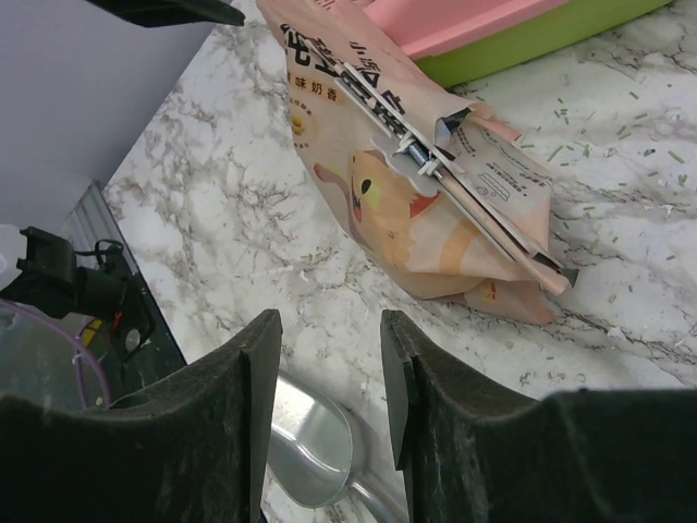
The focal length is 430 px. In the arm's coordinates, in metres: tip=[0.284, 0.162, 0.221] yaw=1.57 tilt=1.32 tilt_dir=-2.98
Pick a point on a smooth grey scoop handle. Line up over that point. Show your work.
Smooth grey scoop handle: at (383, 507)
Spot straight below the gripper: (487, 380)
Gap right in the picture ≈ -0.075 m
Gap up in the picture ≈ -0.083 m
Picture right, in the arm's axes = (cos(yaw), sin(yaw)) = (cos(1.57), sin(1.57)) = (0.001, 1.000)
Picture up, in the arm's axes = (-sin(yaw), cos(yaw)) = (-1.000, 0.001)
Move = gap right * picture right + gap up * picture up = -0.075 * (0.001, 1.000) + (-0.083) * (-1.000, 0.001) = (0.083, -0.075) m
Target = tip + move = (0.284, 0.162) + (0.083, -0.075) = (0.367, 0.087) m
Length of the move = sqrt(0.083^2 + (-0.075)^2) = 0.112 m
Lined up already (within 0.02 m)? 0.112 >= 0.02, so no
